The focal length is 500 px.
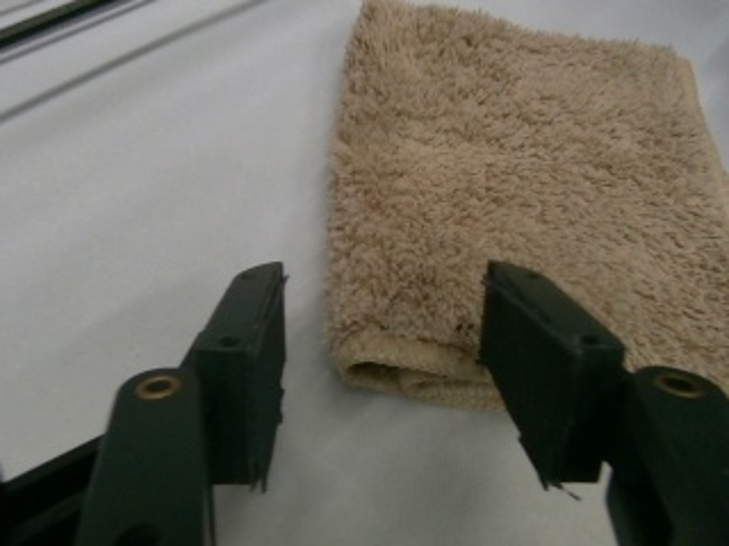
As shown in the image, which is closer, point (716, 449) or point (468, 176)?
point (716, 449)

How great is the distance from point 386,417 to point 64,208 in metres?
0.100

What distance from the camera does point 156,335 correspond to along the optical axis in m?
0.118

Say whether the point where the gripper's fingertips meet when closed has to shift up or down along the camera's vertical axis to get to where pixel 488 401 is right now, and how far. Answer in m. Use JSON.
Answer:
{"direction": "down", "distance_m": 0.024}

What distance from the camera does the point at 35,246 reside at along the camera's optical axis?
120mm

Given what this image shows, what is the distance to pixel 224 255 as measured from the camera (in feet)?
0.431

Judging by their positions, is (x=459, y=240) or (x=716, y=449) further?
(x=459, y=240)

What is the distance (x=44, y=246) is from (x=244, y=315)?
0.077 metres

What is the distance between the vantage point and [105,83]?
0.148 metres

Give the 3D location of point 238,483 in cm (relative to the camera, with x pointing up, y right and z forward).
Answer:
(-3.2, -1.9, 7.3)

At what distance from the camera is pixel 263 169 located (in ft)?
0.481

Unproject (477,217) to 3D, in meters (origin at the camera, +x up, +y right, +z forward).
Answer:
(0.015, 0.030, 0.133)

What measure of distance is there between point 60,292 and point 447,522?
0.354ft

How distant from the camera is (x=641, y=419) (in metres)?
0.063

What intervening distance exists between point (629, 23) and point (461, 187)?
151 mm

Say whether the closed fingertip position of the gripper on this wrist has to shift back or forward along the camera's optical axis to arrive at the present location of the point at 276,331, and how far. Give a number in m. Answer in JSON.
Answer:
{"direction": "back", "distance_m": 0.025}

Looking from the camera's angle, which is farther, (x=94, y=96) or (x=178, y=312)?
(x=94, y=96)

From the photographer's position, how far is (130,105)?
14.6 centimetres

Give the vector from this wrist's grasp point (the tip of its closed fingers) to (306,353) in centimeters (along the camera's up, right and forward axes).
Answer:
(-1.3, -1.7, 1.1)

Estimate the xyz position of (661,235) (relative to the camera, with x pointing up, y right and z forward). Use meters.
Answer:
(0.011, 0.085, 0.147)

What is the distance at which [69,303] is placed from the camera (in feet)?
0.382

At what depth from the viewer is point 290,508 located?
0.356 feet

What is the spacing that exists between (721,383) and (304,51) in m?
0.157

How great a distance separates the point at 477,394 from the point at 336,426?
3.5 centimetres

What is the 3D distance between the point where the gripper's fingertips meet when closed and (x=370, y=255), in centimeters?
1.3

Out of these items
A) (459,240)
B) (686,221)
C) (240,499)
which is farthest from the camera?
(686,221)

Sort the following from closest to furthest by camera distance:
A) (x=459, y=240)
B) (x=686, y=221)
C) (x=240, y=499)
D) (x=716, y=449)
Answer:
1. (x=716, y=449)
2. (x=240, y=499)
3. (x=459, y=240)
4. (x=686, y=221)
